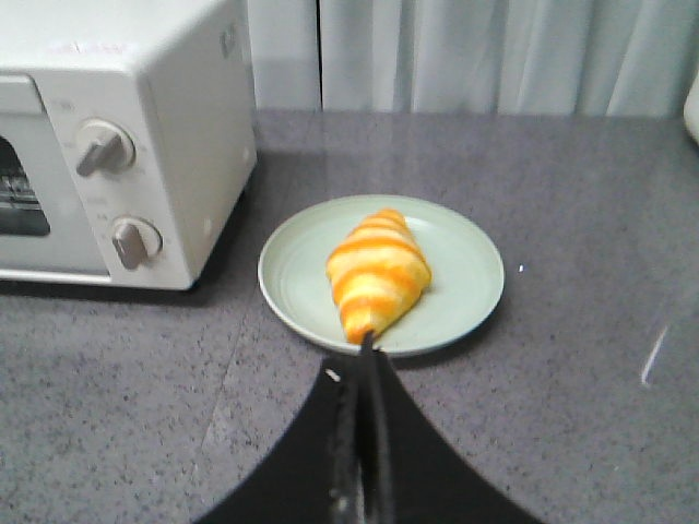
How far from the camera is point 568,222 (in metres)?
0.523

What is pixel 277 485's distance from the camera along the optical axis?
0.069m

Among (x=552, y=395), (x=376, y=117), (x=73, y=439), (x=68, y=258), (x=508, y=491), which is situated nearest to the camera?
(x=508, y=491)

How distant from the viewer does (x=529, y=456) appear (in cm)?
33.1

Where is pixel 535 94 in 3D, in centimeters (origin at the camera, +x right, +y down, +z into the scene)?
(24.7, -20.2, 70.5)

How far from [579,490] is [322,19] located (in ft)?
1.891

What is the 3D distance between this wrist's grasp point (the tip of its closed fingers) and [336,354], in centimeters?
28.0

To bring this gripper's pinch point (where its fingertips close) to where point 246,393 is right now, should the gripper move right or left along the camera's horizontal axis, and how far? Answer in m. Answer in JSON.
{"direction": "left", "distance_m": 0.071}

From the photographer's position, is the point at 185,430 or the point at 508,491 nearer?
the point at 508,491

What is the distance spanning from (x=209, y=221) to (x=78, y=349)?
5.29 inches

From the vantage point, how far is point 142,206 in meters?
0.363

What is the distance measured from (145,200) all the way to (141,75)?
84mm

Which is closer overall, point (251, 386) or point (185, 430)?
point (185, 430)

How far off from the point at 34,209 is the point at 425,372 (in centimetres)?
29.7

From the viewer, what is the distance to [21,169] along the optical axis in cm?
35.8

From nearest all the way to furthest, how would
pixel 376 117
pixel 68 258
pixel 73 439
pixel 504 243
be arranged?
pixel 73 439 < pixel 68 258 < pixel 504 243 < pixel 376 117

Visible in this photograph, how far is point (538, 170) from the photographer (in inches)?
23.75

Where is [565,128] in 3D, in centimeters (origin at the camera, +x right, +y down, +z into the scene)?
(27.9, -15.4, 68.9)

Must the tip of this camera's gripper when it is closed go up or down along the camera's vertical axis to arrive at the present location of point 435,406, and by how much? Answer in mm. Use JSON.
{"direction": "down", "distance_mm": 73}

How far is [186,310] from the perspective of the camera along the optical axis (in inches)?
17.02

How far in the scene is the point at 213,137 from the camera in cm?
43.1

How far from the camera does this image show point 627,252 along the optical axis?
19.11 inches

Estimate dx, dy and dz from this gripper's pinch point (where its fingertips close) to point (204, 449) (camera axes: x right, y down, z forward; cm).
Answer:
(-9.1, 9.2, 22.0)

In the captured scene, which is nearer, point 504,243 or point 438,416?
point 438,416

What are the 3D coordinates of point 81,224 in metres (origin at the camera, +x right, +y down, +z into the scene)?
(-0.187, -0.018, 0.383)

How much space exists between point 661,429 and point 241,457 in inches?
10.42

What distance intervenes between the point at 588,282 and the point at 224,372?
304mm
